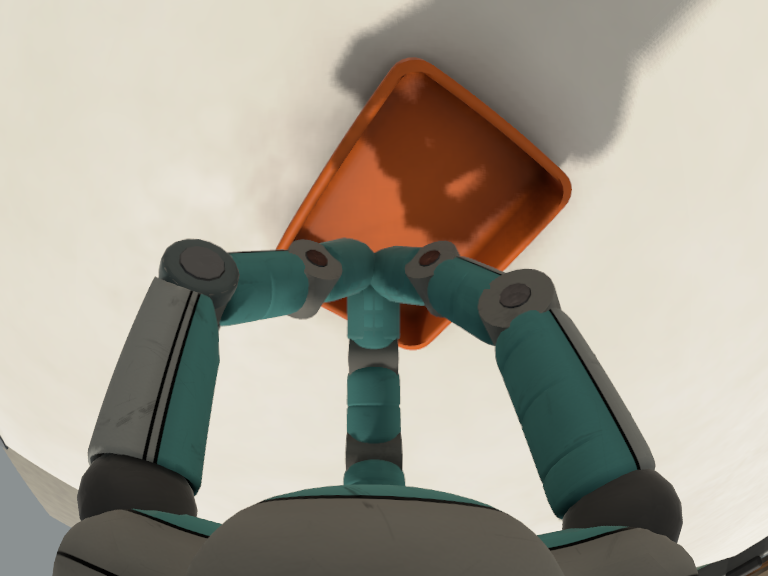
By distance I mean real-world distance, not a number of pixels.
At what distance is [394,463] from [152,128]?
0.210 m

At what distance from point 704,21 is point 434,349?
0.911 feet

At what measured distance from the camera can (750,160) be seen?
0.171 meters

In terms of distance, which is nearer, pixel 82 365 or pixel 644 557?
pixel 644 557

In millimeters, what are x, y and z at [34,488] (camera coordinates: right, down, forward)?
(-5394, 3094, 3745)

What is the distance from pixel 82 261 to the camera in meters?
0.234

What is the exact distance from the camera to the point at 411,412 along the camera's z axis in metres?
0.314

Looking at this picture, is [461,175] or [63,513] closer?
[461,175]

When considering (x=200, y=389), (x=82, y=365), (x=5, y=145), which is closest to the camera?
(x=200, y=389)

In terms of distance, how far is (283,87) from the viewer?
0.172 metres

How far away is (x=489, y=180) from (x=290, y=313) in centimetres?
12.7

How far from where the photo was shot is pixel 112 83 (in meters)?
0.163

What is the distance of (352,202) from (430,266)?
0.089 metres

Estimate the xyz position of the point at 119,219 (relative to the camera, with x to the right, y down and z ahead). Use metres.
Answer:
(-0.174, -0.045, 0.214)

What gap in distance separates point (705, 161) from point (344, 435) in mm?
357

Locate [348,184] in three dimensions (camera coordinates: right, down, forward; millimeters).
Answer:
(-18, -53, 197)

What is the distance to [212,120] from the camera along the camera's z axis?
0.592ft

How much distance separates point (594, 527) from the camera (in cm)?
4.7

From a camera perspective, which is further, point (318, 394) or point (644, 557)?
point (318, 394)

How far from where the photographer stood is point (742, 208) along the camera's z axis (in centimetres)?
19.2

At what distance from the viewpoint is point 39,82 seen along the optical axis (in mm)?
155

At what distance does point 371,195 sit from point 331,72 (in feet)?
0.219

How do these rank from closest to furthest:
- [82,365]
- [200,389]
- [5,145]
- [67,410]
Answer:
1. [200,389]
2. [5,145]
3. [82,365]
4. [67,410]
